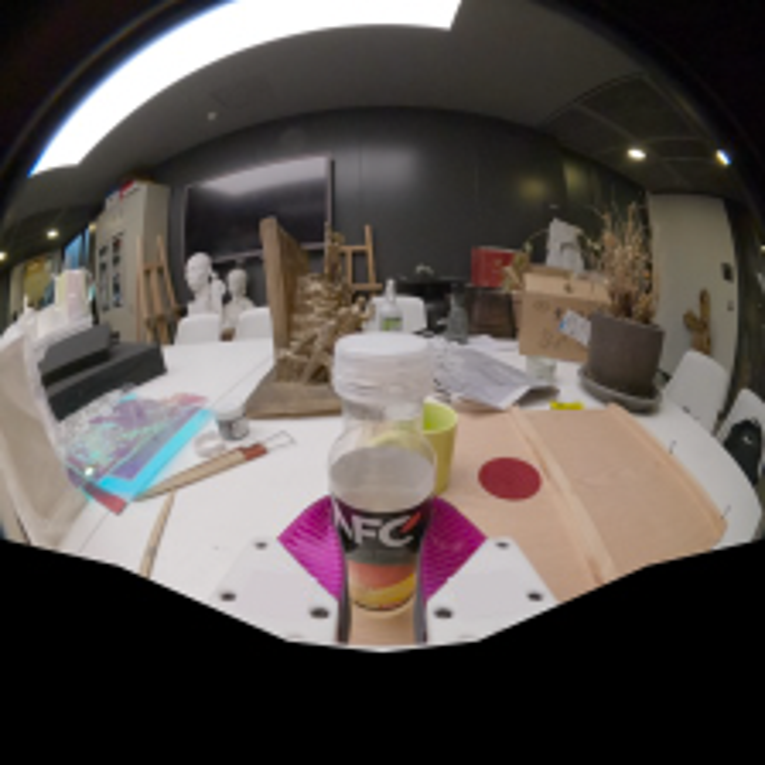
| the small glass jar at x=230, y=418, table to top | 6 cm |
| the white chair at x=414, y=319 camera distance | 181 cm |
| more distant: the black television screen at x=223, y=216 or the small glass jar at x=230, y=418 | The black television screen |
